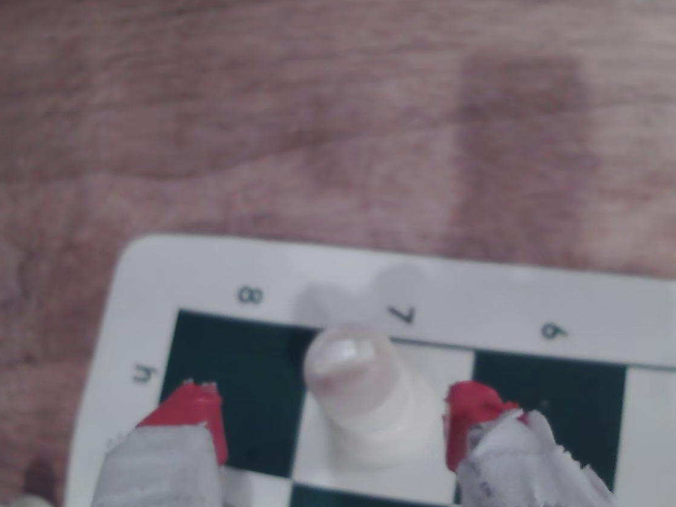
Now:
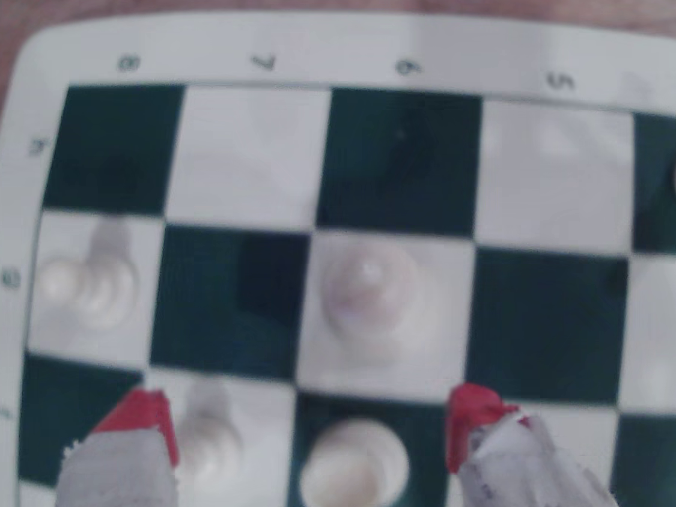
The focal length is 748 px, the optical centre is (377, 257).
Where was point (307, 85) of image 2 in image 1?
[449, 345]
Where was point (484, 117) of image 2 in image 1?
[627, 387]
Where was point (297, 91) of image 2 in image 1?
[439, 351]
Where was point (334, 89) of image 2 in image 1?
[477, 352]
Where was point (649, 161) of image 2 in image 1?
out of view
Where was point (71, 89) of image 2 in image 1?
[182, 314]
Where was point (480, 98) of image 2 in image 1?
[624, 367]
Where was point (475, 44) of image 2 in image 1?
[621, 307]
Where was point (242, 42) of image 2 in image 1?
[378, 289]
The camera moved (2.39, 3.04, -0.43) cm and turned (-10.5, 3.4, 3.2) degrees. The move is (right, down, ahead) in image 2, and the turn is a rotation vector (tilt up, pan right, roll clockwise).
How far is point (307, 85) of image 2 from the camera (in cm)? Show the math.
Same point in image 1: (449, 345)
Lens distortion: small
Corrected for the turn = (449, 345) rotated by (10.5, -3.4, -3.2) degrees = (405, 205)
Disparity in y = 205 - 85 = 120 px
Pixels from centre = 205 - 257 = -52 px
Depth = (focal length * move down - pixels from centre * move ahead) / disparity = (748 * 3.04 - (-52) * (-0.43)) / 120 = (2273.92 - 22.36) / 120 = 2251.56 / 120 = 18.8 cm
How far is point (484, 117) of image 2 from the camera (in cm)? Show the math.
Same point in image 1: (627, 387)
Lens distortion: too large to triangulate
Estimated depth ~ 17.3 cm
